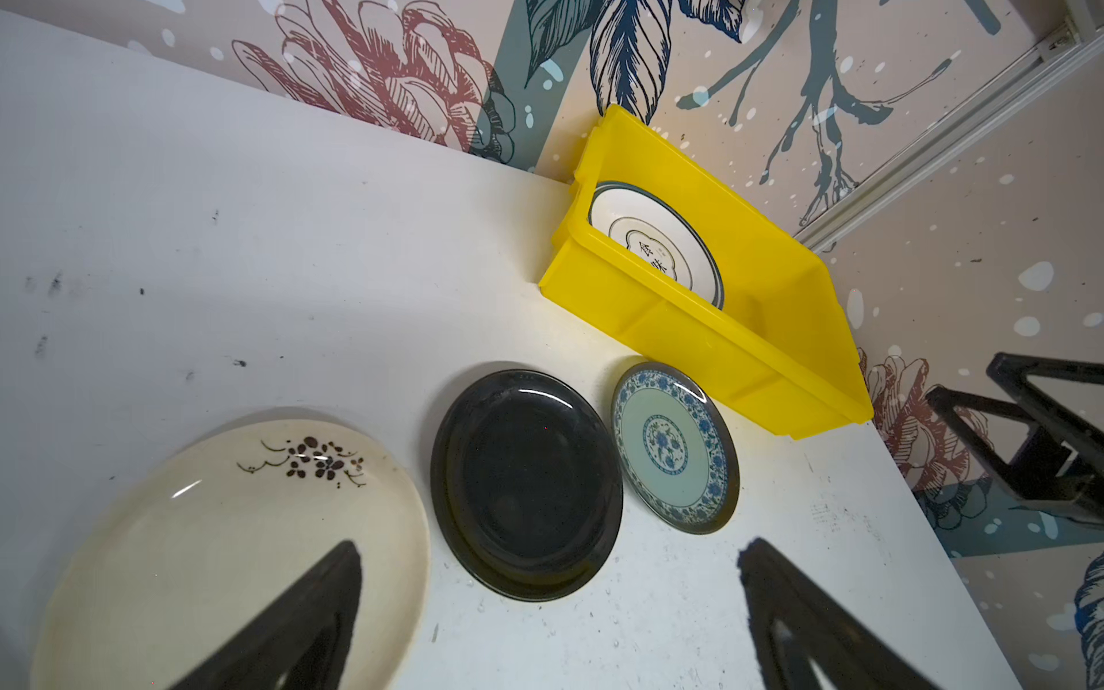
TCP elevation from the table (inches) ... 7.0
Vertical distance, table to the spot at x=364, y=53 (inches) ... 1.9
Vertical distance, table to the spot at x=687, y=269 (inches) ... 1.3
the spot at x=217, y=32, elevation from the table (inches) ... 0.9
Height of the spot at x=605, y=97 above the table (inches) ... 3.9
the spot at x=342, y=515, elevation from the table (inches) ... 0.0
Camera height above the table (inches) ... 10.7
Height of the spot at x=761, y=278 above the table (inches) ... 1.5
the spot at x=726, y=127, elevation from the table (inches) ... 5.0
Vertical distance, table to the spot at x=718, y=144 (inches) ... 4.1
